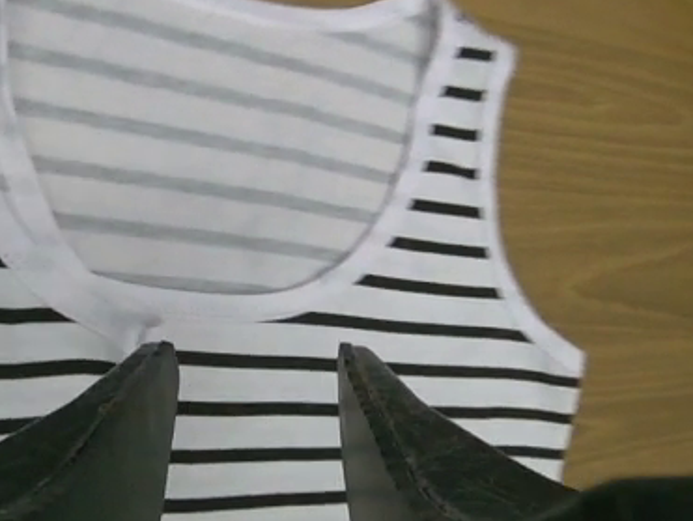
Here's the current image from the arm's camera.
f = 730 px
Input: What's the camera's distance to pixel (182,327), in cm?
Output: Its depth is about 26.6 centimeters.
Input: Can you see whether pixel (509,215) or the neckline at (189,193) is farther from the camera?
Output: That would be pixel (509,215).
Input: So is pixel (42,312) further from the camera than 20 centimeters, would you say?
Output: Yes
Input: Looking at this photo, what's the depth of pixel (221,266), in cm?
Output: It's about 27.4 centimeters away.
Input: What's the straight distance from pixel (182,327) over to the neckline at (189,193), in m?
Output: Roughly 0.050 meters.
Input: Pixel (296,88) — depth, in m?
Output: Pixel (296,88) sits about 0.291 meters away.
